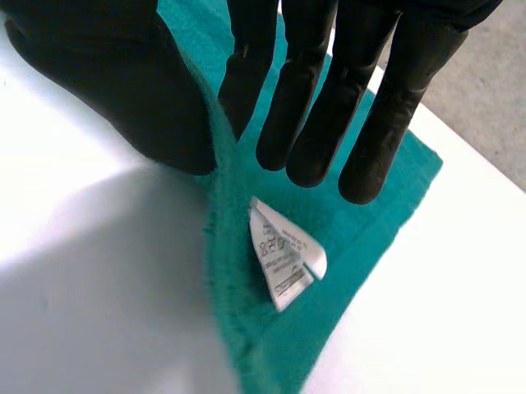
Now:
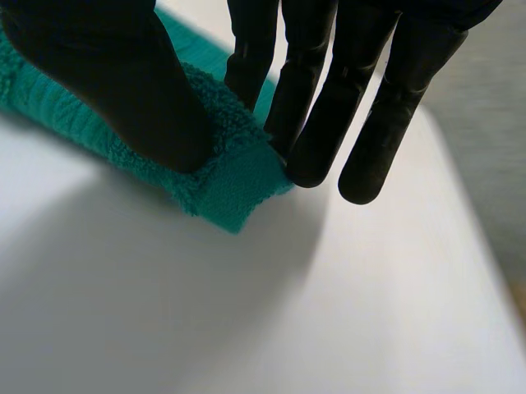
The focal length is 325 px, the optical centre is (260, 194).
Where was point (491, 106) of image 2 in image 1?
out of view
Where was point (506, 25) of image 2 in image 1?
out of view
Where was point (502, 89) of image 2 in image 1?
out of view
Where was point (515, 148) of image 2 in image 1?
out of view
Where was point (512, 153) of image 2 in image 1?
out of view
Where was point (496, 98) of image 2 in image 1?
out of view
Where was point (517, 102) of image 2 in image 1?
out of view
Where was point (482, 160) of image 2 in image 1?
out of view
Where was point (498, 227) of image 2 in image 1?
out of view
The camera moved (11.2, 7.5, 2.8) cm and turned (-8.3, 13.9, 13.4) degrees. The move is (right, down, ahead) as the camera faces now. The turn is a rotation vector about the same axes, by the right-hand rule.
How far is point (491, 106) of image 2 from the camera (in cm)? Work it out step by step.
Match in image 1: out of view, so can't triangulate
Depth by eye ~ 58.5 cm
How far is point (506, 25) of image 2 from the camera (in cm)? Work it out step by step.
Match in image 1: out of view, so can't triangulate
Depth by eye ~ 51.6 cm
